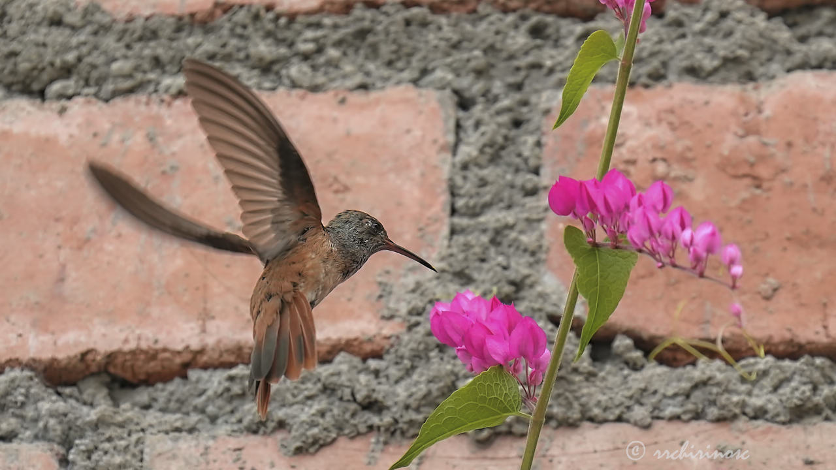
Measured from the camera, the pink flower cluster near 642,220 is 45.4 cm away.
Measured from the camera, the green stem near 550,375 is 44.4 cm away.
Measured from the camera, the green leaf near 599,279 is 43.8 cm away.
